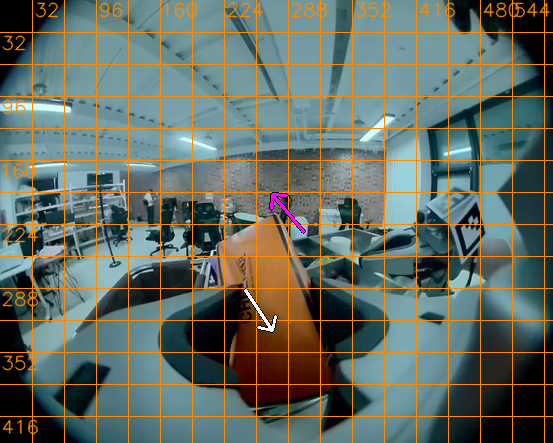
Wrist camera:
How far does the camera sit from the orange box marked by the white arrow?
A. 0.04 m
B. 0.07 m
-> B
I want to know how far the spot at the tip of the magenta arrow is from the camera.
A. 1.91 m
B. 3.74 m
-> B
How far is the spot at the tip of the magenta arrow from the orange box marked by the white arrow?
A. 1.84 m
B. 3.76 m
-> B
